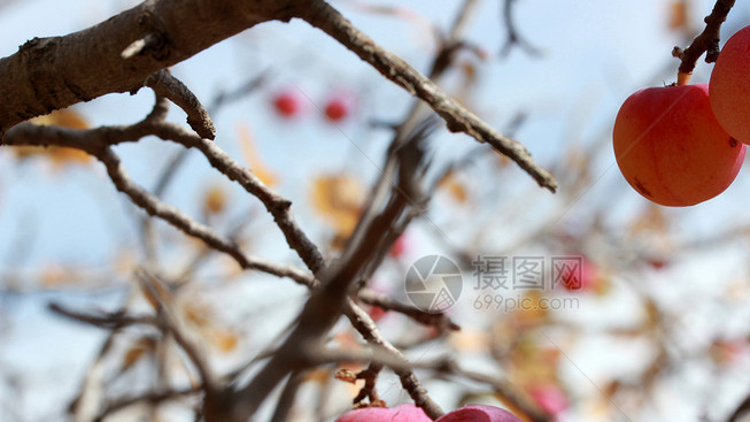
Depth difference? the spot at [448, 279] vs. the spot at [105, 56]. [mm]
~96 mm
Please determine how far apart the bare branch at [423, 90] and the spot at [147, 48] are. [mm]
~68 mm
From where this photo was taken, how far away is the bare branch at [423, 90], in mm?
~255 mm
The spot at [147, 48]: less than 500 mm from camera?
yes
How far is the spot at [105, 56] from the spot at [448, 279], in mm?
~139 mm
